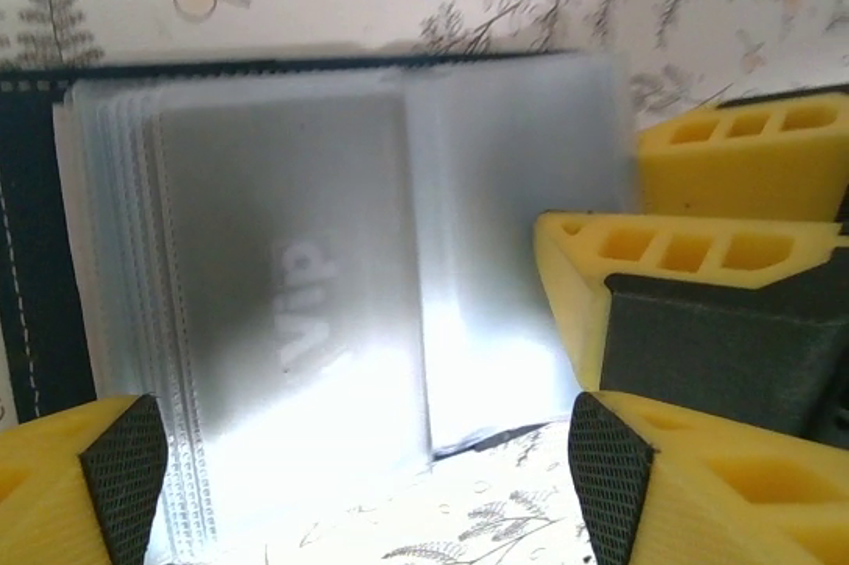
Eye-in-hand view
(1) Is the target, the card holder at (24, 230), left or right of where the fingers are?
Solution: Left
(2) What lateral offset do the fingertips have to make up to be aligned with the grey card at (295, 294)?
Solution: 0.014 meters left
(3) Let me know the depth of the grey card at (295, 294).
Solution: ~0.127 meters
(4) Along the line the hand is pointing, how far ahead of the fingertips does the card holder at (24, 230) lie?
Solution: ~0.026 meters
